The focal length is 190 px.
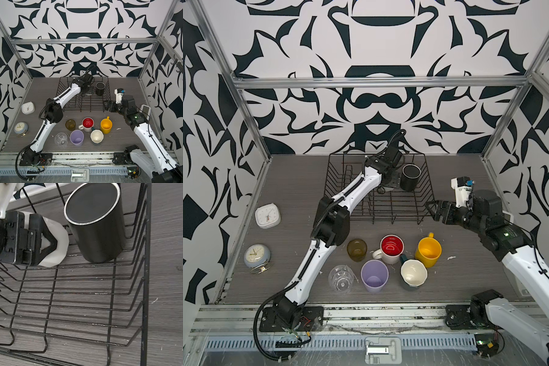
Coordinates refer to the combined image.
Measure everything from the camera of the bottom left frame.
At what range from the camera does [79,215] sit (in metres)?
0.289

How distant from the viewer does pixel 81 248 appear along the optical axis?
13.37 inches

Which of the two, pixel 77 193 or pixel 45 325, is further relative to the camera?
pixel 45 325

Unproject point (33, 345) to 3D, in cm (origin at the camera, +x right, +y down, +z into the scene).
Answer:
(-11.1, 12.9, 33.7)

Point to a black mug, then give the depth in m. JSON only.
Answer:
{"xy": [99, 237], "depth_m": 0.302}

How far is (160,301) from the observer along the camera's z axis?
32.9 centimetres

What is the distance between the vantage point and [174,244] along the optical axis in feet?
1.215

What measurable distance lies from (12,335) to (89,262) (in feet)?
0.688

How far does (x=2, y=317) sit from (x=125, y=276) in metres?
0.268

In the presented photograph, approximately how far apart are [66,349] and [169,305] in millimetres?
172

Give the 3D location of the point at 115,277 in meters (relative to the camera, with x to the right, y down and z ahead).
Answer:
(0.038, 0.006, 0.365)

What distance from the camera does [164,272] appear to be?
350 mm

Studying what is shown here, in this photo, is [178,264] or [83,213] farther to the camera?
[178,264]

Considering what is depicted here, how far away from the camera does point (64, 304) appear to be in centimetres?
36.2

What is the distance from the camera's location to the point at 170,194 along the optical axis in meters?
0.423

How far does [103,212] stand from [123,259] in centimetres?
12.0

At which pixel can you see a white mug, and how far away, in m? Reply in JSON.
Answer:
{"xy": [59, 253], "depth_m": 0.343}

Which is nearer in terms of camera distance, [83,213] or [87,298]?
[83,213]

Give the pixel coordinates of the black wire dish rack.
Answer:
[143, 275]

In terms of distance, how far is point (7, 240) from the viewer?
0.814 ft
